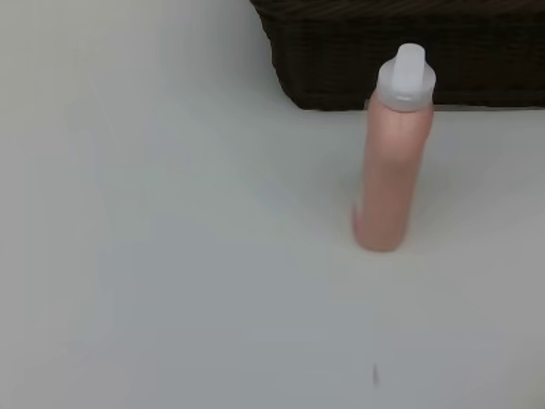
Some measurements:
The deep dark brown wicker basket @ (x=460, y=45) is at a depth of 49.6 centimetres.
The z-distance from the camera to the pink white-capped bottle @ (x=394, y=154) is 41.0 centimetres.
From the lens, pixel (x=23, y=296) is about 44.1 centimetres away.
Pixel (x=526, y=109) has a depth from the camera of 55.1 centimetres.
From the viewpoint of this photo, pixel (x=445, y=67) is 51.4 centimetres away.
